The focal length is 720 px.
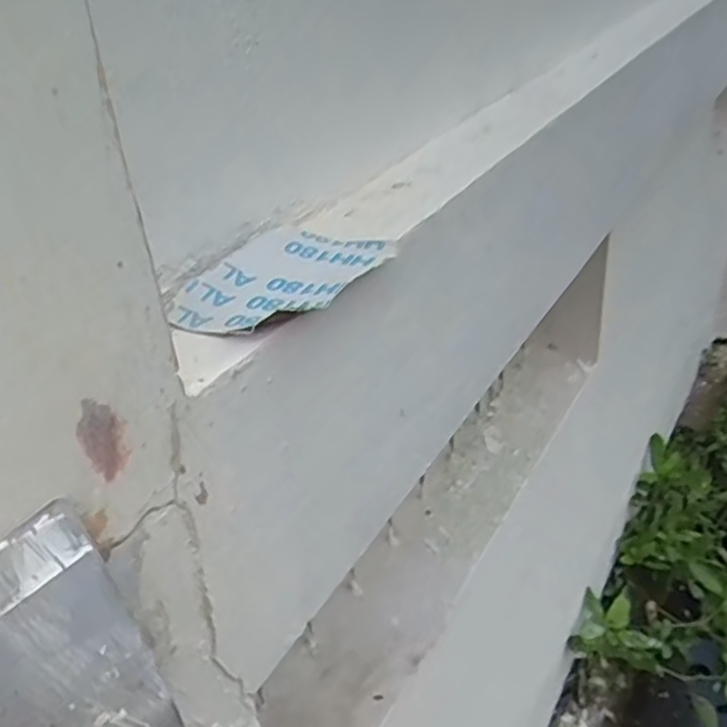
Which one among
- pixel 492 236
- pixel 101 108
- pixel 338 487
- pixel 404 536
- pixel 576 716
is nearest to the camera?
pixel 101 108

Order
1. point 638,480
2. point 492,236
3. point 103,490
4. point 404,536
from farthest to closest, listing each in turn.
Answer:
point 638,480, point 404,536, point 492,236, point 103,490

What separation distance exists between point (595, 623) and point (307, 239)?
4.485ft

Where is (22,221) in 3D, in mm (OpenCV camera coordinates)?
(-92, -38, 194)

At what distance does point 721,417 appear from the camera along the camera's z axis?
261.3cm

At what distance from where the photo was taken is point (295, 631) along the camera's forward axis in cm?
38.6

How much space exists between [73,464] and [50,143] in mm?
97

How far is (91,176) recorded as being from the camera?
208 millimetres

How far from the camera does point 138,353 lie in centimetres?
23.8

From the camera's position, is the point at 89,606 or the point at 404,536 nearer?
the point at 89,606

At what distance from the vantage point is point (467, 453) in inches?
37.99

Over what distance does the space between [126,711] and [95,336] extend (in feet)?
0.371

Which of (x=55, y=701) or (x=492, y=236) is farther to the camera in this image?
(x=492, y=236)

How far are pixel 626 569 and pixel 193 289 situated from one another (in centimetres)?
171.8

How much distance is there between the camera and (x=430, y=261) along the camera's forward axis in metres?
0.410

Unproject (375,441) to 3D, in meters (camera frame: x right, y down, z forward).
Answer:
(0.007, 0.044, 0.409)

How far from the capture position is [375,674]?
707 mm

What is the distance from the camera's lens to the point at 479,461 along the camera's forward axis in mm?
953

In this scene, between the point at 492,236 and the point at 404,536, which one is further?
the point at 404,536

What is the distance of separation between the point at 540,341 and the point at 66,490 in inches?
38.34

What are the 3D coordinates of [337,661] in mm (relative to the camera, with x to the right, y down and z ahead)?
(-26, 299, 724)

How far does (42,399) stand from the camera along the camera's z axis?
0.211 m

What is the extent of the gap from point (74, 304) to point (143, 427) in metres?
0.054
